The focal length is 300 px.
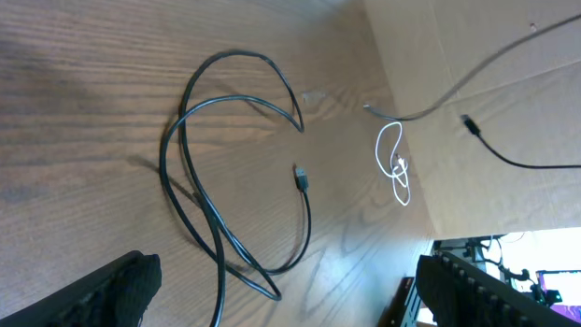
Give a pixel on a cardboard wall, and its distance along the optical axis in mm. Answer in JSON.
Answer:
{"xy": [513, 78], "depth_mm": 765}

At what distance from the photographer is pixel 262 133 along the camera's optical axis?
0.394 metres

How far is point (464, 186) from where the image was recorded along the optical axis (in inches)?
35.16

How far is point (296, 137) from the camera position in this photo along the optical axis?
45.6cm

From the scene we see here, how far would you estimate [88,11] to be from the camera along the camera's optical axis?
0.249m

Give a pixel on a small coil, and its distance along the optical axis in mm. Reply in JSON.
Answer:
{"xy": [392, 162], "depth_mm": 784}

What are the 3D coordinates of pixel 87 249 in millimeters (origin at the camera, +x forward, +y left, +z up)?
(212, 143, -61)

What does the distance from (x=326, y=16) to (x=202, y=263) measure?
0.580m

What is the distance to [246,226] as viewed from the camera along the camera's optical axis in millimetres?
335

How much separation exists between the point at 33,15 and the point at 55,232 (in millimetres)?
156

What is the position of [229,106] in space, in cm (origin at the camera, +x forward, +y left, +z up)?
(35.8, 7.2, 6.8)

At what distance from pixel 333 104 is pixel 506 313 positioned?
53.7cm

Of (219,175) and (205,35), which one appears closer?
(219,175)

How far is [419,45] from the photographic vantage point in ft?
2.835

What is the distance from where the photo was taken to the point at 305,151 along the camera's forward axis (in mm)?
466

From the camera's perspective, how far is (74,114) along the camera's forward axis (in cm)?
22.4

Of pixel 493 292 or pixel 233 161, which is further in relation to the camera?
pixel 233 161

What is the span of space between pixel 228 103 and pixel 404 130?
28.70 inches

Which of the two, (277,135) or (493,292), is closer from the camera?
(493,292)
